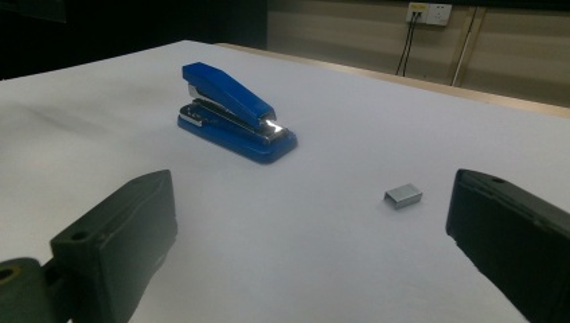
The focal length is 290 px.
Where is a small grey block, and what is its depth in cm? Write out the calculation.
Pixel: (405, 195)
Edge pixels: (388, 201), (418, 190)
Size in pixels = sqrt((418 - 388)^2 + (201 - 190)^2) = 32 px
Actual size: about 2.4 cm
Distance = focal length * actual size / size in pixels = 290 * 2.4 / 32 = 21.8 cm
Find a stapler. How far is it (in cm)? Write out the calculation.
Pixel: (229, 117)
Edge pixels: (222, 146), (246, 89)
Size in pixels = sqrt((246 - 222)^2 + (146 - 89)^2) = 62 px
Actual size: about 5.7 cm
Distance = focal length * actual size / size in pixels = 290 * 5.7 / 62 = 26.7 cm
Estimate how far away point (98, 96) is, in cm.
38.8
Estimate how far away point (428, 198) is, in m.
0.21
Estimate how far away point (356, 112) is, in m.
0.34
